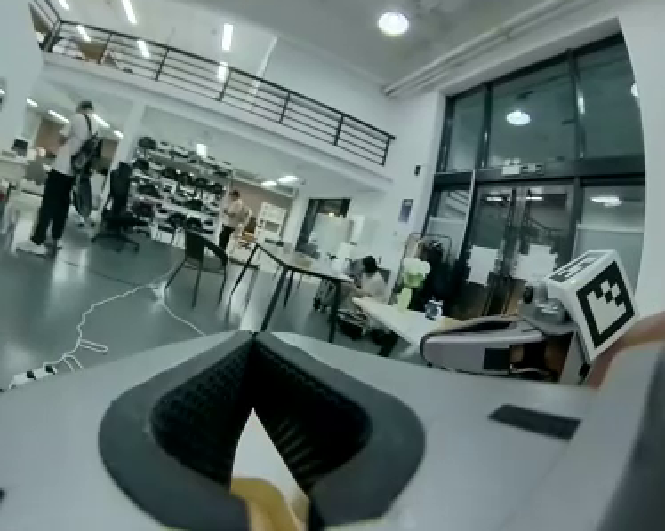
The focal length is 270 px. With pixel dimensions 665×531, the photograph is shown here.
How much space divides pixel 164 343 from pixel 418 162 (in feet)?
17.049

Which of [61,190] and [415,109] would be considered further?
[415,109]

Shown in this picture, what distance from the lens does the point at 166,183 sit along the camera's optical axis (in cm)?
391.1

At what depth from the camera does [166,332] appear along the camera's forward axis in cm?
167.4

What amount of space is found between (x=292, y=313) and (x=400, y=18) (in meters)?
4.979

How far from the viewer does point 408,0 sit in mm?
3615

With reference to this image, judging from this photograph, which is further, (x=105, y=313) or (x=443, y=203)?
(x=443, y=203)

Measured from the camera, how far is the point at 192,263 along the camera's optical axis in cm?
231.3

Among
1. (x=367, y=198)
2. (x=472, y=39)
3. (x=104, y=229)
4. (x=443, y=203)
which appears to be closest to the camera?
(x=104, y=229)

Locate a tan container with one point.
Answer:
(272, 524)

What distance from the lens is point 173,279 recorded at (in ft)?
8.044

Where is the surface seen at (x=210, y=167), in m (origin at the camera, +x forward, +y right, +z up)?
(4.193, -2.108, 1.703)

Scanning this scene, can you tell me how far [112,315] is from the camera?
149.1cm

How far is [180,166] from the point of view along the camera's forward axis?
3938 millimetres

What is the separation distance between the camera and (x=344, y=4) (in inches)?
152.33

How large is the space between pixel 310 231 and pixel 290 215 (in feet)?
2.244

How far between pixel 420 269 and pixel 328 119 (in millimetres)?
4791

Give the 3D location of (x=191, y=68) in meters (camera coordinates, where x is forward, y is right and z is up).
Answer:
(3.688, -2.497, 3.702)
